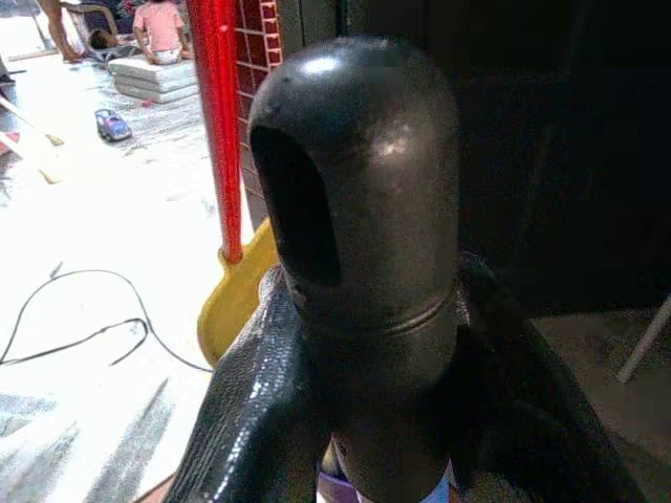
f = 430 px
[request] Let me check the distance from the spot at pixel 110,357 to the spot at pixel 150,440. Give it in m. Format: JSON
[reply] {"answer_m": 0.286}
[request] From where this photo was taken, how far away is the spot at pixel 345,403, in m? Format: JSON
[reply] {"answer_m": 0.064}
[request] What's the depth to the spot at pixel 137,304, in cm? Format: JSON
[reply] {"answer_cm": 123.2}
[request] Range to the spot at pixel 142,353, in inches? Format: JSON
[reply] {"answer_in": 42.8}
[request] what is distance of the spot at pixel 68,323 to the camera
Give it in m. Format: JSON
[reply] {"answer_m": 1.196}
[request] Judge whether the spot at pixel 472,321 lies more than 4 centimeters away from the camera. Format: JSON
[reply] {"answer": true}
